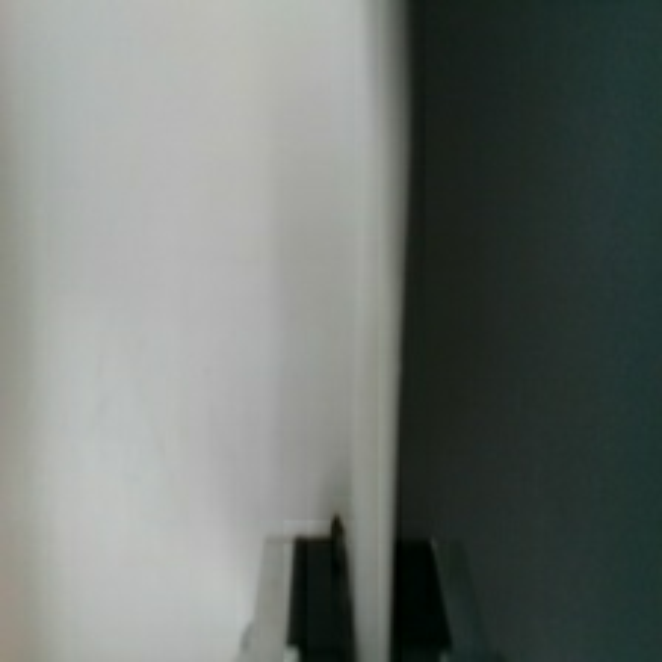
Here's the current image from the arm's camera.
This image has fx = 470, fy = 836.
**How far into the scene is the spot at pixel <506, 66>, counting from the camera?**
Close to 172 mm.

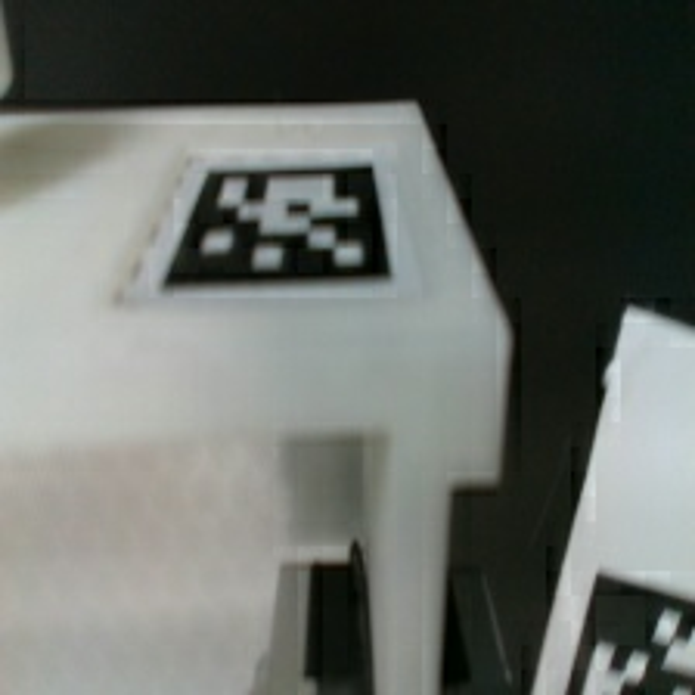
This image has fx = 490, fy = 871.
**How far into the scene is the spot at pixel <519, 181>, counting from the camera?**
Close to 129 mm.

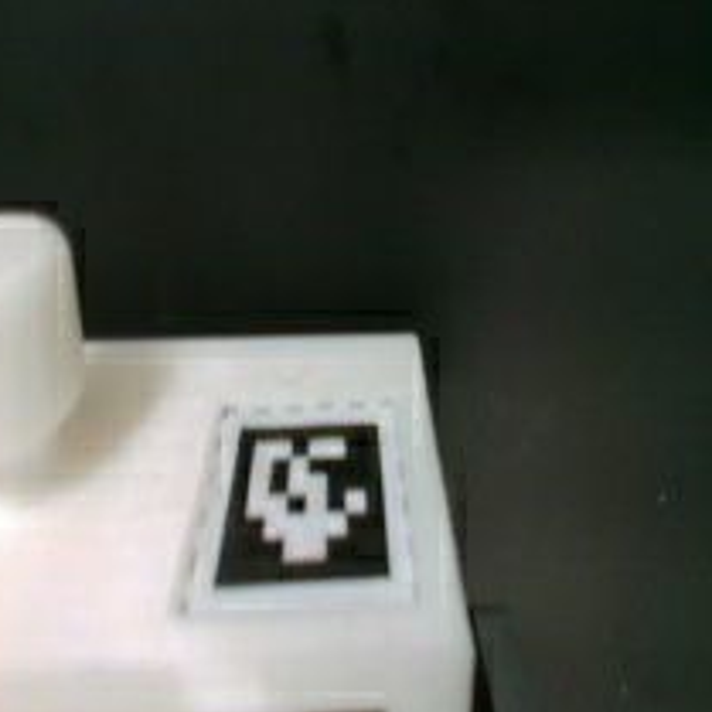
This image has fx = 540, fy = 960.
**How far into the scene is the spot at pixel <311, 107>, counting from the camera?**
Close to 94 mm.

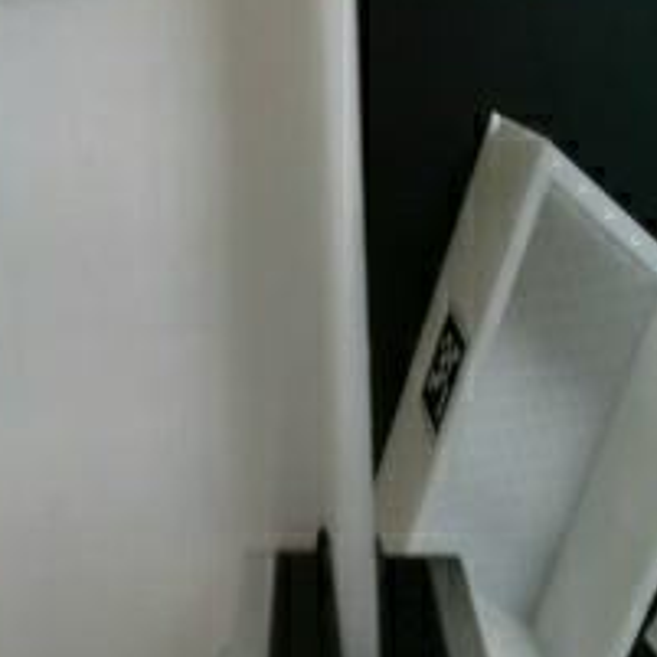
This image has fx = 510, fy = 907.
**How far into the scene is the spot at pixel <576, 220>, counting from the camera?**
Close to 196 mm.

